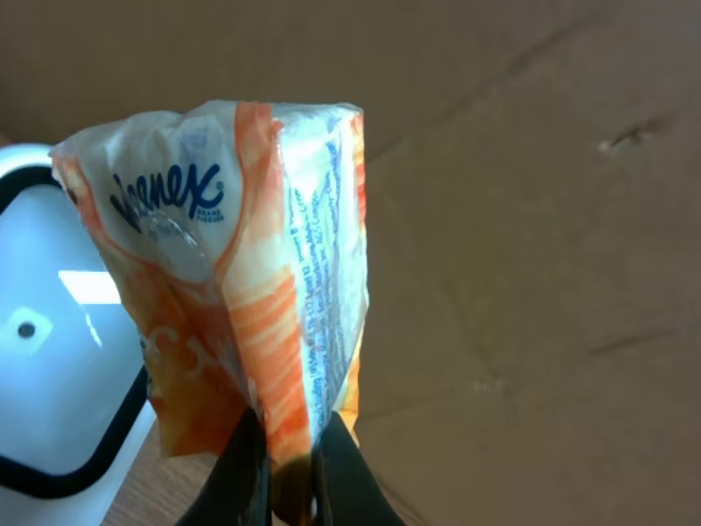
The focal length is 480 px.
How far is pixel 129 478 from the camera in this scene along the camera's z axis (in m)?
0.204

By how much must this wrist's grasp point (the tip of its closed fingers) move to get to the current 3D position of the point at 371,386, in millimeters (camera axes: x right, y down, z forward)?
(22, 42, 203)

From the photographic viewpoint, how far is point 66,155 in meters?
0.071

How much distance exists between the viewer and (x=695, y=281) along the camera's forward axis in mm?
210

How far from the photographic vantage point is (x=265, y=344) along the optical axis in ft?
0.228

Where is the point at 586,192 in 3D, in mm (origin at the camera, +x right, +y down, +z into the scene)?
(93, -28, 196)

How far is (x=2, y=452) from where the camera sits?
11.9 cm

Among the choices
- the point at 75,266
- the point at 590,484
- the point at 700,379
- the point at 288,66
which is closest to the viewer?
the point at 75,266

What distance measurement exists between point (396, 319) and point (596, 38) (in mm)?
152

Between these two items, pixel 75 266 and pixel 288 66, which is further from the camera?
pixel 288 66

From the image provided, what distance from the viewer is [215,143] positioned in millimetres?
61

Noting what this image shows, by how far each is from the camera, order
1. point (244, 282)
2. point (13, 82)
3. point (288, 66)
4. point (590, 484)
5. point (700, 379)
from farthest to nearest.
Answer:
1. point (590, 484)
2. point (700, 379)
3. point (13, 82)
4. point (288, 66)
5. point (244, 282)

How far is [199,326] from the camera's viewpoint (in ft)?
0.264

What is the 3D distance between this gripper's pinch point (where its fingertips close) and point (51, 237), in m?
0.100

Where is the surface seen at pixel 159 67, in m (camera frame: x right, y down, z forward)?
(-0.083, -0.085, 0.199)

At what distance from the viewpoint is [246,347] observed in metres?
0.070

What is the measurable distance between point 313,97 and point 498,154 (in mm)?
78

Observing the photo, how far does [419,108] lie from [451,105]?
1.2 centimetres

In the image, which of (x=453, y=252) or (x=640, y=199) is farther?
(x=453, y=252)

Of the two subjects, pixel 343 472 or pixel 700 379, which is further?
pixel 700 379

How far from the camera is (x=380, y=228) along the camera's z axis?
0.226 m

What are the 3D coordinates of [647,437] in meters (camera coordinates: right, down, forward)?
(0.162, 0.096, 0.274)

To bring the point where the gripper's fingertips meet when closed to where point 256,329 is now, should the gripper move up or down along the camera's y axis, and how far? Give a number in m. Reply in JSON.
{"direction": "up", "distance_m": 0.025}

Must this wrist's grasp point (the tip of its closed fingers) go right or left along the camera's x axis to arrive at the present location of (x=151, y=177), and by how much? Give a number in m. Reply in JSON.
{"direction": "left", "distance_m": 0.020}

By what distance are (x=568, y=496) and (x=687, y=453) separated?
8.0cm

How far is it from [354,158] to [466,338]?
0.194 metres

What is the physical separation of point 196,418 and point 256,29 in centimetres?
15.3
